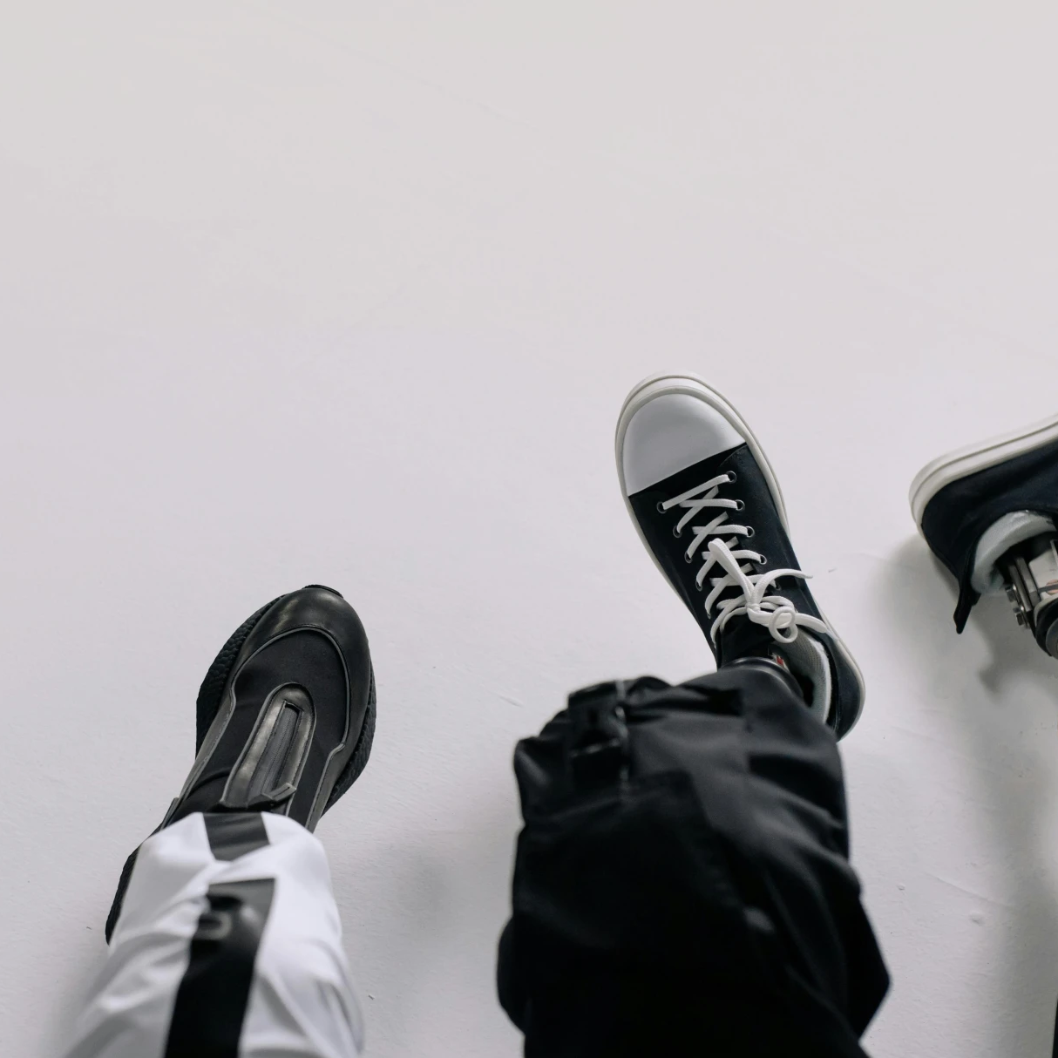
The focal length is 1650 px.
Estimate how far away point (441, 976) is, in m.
1.095
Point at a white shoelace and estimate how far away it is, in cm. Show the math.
Location: (730, 567)
Endpoints: (683, 491), (785, 641)
Apparent size = √((785 - 683)² + (641 - 491)²) = 181 px
Physical size ≈ 12.5 cm
Depth = focal length × physical size / apparent size = 1650 × 12.5 / 181 = 114.0 cm
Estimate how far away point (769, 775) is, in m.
0.837
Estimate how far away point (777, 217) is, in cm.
140.3
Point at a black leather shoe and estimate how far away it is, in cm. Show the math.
Location: (278, 717)
Endpoints: (114, 934), (347, 602)
Apparent size = √((347 - 114)² + (934 - 602)²) = 406 px
Physical size ≈ 26.4 cm
Depth = focal length × physical size / apparent size = 1650 × 26.4 / 406 = 107.3 cm
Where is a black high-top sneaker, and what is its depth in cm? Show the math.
Location: (729, 539)
Endpoints: (638, 388), (838, 735)
Apparent size = √((838 - 638)² + (735 - 388)²) = 401 px
Physical size ≈ 28.3 cm
Depth = focal length × physical size / apparent size = 1650 × 28.3 / 401 = 116.4 cm
